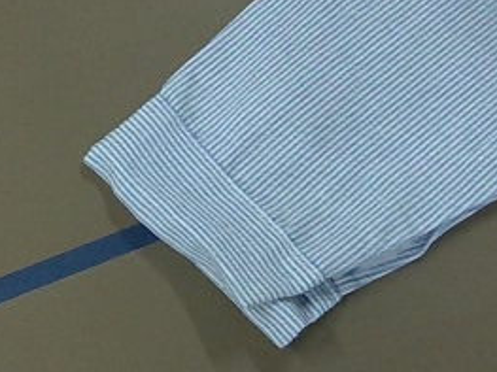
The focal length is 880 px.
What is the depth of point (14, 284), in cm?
35.9
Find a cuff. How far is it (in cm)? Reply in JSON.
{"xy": [155, 165], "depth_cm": 36.6}
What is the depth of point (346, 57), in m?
0.381
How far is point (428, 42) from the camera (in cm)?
38.4
